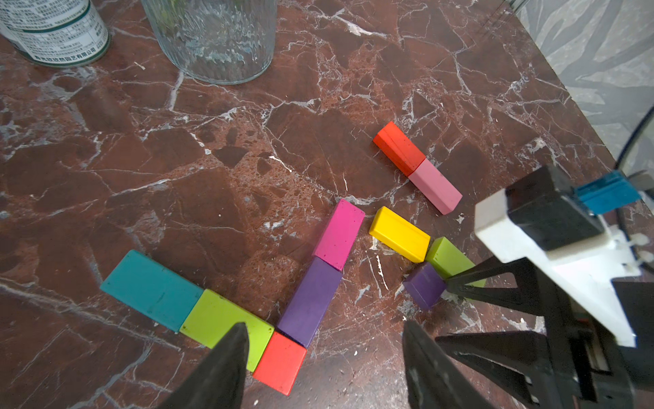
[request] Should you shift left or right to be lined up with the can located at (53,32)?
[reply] left
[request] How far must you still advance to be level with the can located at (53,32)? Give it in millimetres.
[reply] 165
